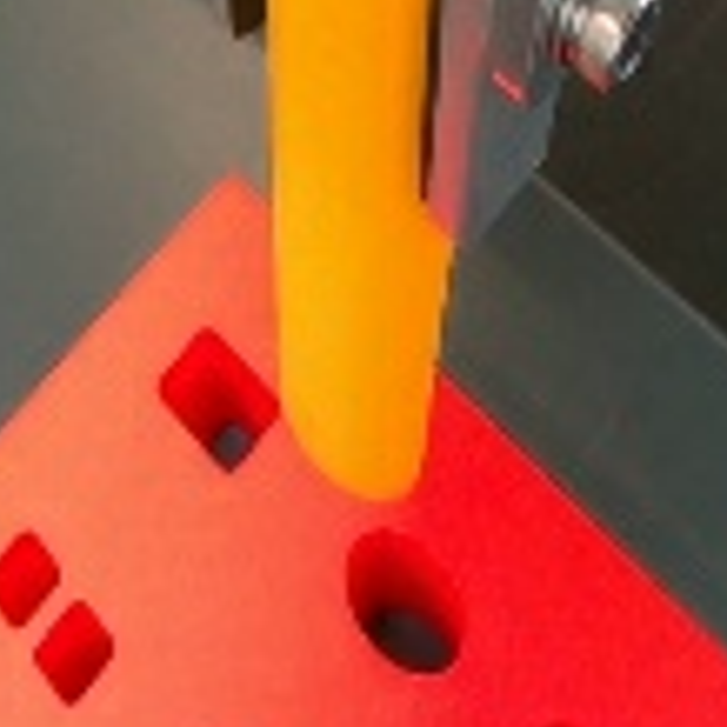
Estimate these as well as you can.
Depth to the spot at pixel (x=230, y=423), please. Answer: It's about 36.1 centimeters away.
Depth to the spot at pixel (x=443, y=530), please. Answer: It's about 30.1 centimeters away.
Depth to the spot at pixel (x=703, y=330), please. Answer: It's about 37.7 centimeters away.
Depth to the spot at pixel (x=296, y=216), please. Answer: It's about 16.5 centimeters away.
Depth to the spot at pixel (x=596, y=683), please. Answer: It's about 28.3 centimeters away.
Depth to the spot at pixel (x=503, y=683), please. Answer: It's about 28.4 centimeters away.
